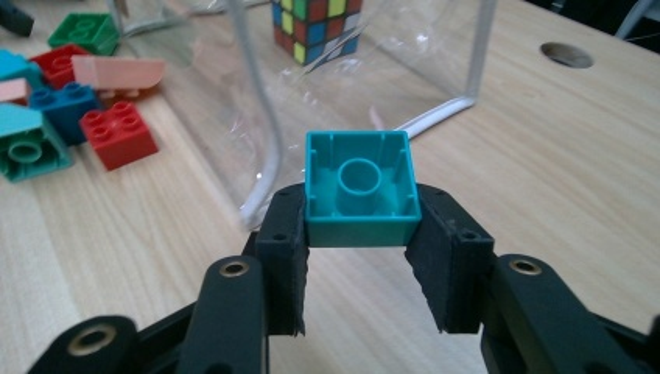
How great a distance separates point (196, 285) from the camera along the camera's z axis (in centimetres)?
16.0

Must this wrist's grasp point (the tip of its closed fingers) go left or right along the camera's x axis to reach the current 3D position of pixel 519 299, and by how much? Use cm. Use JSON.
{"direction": "right", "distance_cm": 2.4}

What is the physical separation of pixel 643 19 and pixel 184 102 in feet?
6.844

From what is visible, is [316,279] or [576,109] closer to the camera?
[316,279]

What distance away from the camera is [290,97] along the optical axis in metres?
0.258

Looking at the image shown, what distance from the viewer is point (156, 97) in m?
0.248

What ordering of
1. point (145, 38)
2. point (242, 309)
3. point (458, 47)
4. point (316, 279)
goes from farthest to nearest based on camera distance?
point (458, 47)
point (145, 38)
point (316, 279)
point (242, 309)

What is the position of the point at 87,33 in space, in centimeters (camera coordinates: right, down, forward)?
(-18.5, -11.9, 25.7)

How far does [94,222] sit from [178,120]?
87 mm

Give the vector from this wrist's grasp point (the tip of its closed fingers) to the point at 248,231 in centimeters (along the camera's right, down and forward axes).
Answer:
(-5.2, 1.5, 6.8)

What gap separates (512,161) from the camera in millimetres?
229

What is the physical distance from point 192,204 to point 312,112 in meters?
0.108

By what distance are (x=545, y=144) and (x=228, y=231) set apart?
0.226 metres

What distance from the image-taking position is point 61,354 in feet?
0.164

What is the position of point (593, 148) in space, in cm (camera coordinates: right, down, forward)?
(19.1, -2.8, 24.3)

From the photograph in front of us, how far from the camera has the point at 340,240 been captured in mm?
96

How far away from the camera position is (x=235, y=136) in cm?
22.7

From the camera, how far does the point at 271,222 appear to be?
7.9 centimetres

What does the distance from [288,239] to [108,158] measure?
0.175 meters

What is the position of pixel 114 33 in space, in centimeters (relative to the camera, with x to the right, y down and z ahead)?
(-17.9, -12.9, 28.0)

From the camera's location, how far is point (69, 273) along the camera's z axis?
0.525 ft

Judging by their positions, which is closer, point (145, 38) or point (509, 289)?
point (509, 289)

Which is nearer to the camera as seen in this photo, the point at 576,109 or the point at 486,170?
the point at 486,170

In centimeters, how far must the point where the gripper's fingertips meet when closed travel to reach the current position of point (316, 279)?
6.7

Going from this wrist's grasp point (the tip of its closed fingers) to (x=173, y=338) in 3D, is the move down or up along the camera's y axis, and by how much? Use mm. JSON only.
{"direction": "down", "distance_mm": 20}

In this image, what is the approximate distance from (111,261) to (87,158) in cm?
8.0

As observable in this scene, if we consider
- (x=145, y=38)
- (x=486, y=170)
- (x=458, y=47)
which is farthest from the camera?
(x=458, y=47)
